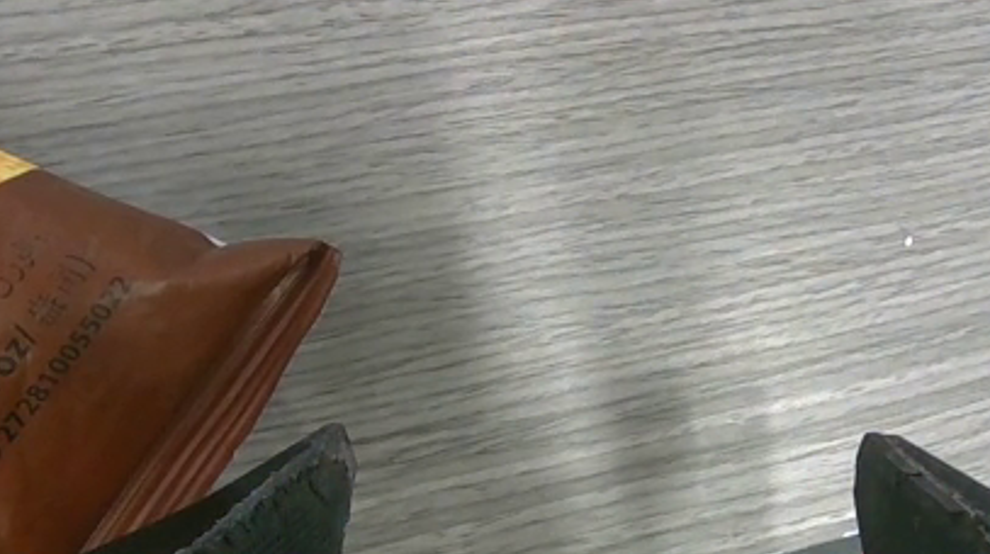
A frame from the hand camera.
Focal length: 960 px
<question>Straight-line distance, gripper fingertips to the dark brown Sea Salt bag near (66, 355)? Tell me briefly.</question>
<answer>Approximately 3.0 in.</answer>
